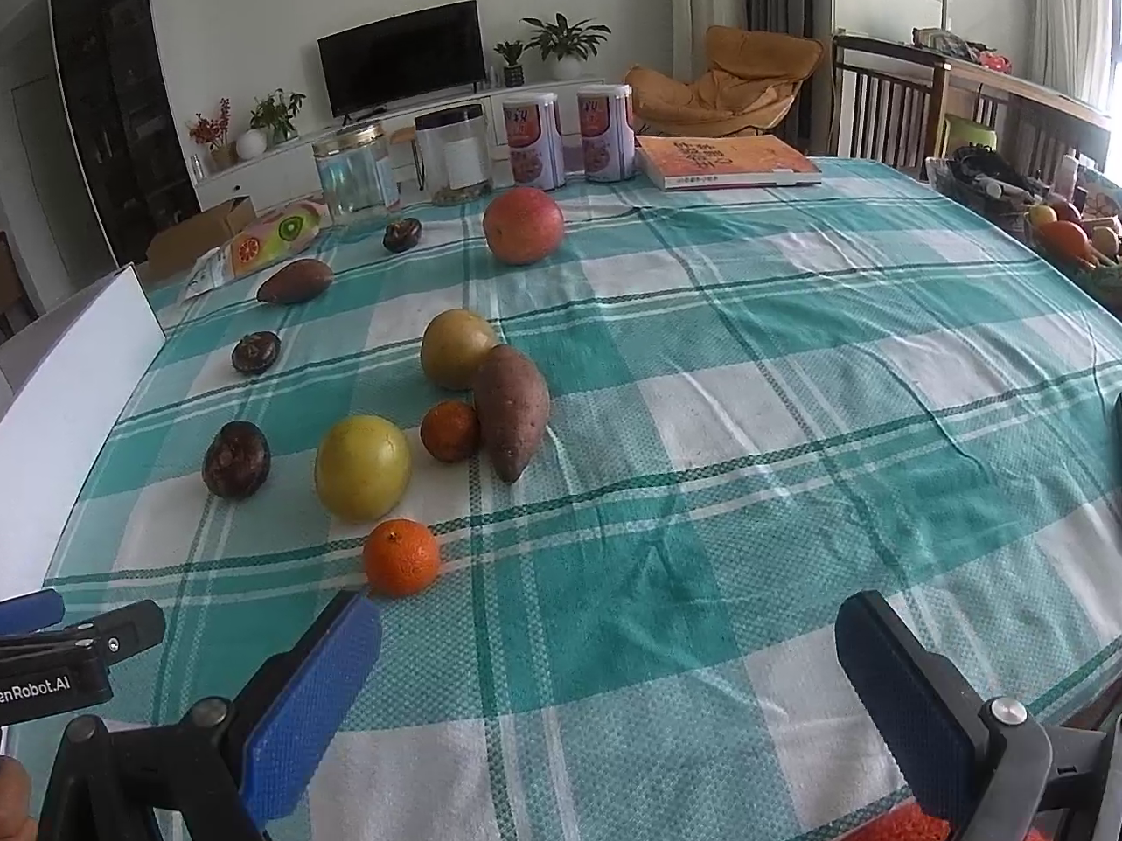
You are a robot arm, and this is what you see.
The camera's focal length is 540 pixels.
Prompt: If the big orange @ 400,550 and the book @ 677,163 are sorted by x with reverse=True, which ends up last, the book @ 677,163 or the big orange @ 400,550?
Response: The big orange

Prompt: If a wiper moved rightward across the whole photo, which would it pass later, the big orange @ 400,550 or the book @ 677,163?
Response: The book

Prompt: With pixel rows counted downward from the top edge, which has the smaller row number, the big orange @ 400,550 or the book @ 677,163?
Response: The book

